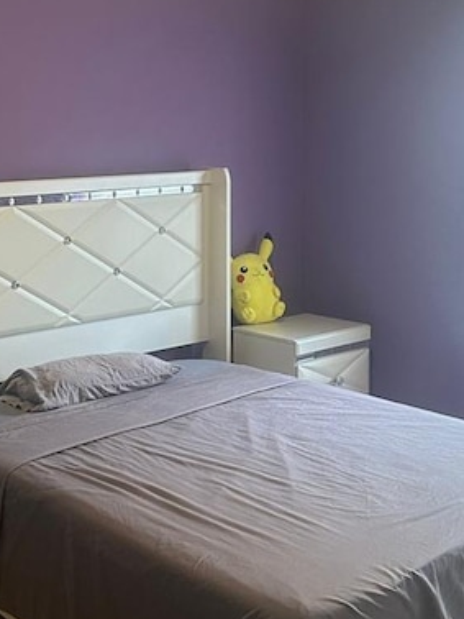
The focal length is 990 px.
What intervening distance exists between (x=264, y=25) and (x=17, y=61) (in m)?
1.40

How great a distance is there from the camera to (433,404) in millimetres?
4495

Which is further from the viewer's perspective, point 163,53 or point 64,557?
point 163,53

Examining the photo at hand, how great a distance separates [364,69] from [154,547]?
9.23 feet

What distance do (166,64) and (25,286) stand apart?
121cm

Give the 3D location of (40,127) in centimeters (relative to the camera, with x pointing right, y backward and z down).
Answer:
(-74, -375, -70)

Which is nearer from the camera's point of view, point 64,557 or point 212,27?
point 64,557

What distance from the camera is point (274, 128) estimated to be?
186 inches

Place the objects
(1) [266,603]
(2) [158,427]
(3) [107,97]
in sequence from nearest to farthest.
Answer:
(1) [266,603]
(2) [158,427]
(3) [107,97]

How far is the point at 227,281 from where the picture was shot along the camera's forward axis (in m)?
4.34

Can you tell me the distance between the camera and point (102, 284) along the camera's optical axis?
3913 mm

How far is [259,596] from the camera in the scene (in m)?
2.18

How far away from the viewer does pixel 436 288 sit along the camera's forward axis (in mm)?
4428

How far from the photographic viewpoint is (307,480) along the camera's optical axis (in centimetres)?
284

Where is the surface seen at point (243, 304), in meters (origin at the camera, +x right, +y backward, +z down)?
(0.05, -4.54, -0.03)

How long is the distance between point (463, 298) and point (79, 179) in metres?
1.73

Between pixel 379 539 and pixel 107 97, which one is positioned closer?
pixel 379 539

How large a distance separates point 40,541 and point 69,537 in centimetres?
14

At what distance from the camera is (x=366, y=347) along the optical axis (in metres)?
4.65

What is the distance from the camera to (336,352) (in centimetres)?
448

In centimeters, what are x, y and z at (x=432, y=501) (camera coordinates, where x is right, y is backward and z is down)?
(52, -269, 50)

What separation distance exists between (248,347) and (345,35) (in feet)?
5.00

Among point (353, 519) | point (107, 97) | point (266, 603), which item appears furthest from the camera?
point (107, 97)
